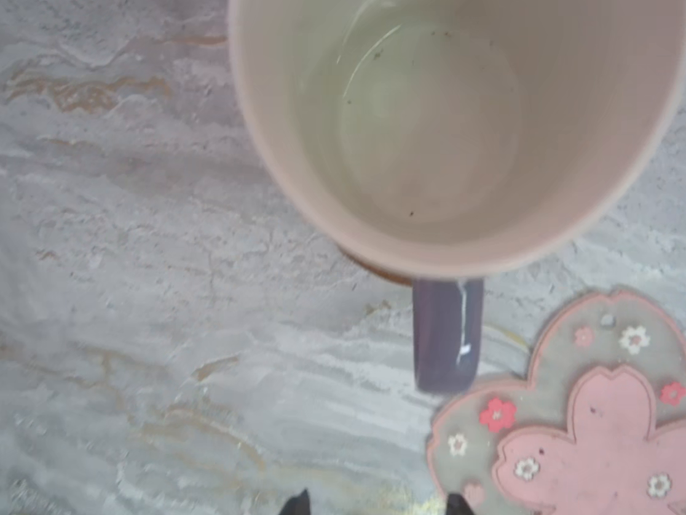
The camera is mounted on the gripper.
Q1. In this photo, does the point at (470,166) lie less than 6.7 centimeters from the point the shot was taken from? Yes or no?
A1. no

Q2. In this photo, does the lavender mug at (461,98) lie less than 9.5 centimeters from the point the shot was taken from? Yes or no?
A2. no

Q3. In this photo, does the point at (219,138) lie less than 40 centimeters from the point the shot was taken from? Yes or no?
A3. yes

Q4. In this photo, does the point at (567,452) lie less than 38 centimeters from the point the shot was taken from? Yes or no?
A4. yes

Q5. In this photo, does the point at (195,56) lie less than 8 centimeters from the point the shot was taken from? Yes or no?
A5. no

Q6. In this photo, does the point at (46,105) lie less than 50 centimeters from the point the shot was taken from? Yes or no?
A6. yes

